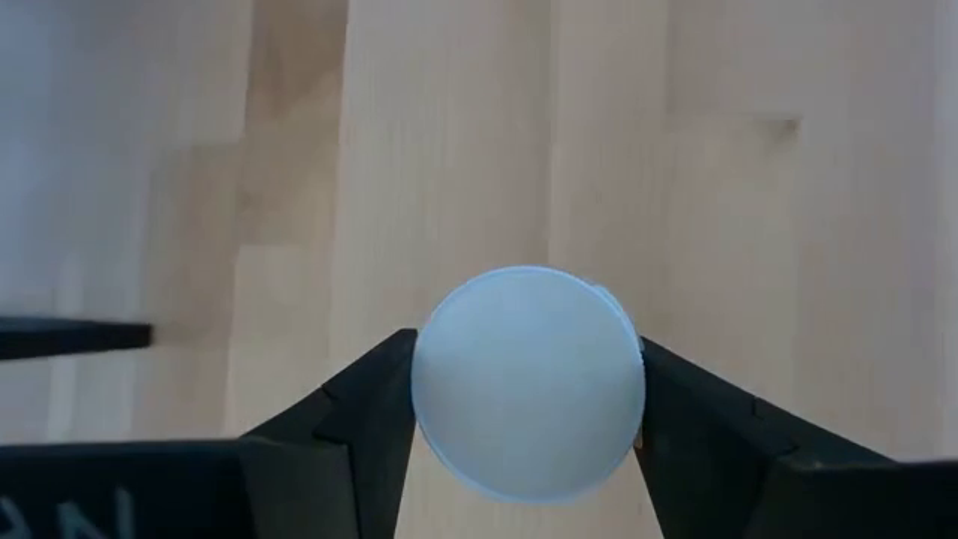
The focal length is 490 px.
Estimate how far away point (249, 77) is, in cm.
22.6
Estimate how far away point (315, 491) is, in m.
0.052
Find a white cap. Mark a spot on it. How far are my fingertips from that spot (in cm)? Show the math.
Where the fingertips would meet: at (528, 358), depth: about 11.0 cm
White cap: at (530, 376), depth: about 9.0 cm
Forward = object depth - fingertip depth = 9.0 - 11.0 = -2.0 cm
Right of the fingertips: about -0.1 cm
Down from the fingertips: about 0.0 cm
Distance = sqrt(forward^2 + right^2 + down^2) = sqrt((-2.0)^2 + (-0.1)^2 + 0.0^2) = 2.0 cm
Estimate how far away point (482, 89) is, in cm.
20.7
